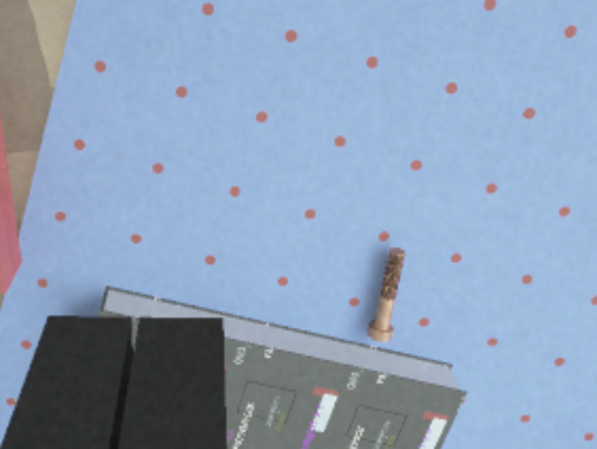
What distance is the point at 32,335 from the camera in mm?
383

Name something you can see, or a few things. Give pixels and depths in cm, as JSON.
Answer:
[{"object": "book", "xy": [318, 433], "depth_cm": 39.5}, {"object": "bolt", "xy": [386, 297], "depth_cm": 38.6}]

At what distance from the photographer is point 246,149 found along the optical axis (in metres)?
0.356

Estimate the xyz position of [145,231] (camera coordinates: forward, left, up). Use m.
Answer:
(0.367, 0.075, -0.004)

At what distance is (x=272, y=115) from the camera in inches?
13.83

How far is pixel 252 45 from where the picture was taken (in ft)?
1.108

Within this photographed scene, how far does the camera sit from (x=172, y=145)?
351 millimetres

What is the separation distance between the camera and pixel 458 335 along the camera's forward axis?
0.410 m

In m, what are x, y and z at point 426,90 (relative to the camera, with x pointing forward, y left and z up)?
(0.355, -0.056, 0.061)

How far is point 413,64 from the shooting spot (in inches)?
13.78

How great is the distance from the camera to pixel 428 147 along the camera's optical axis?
366 mm
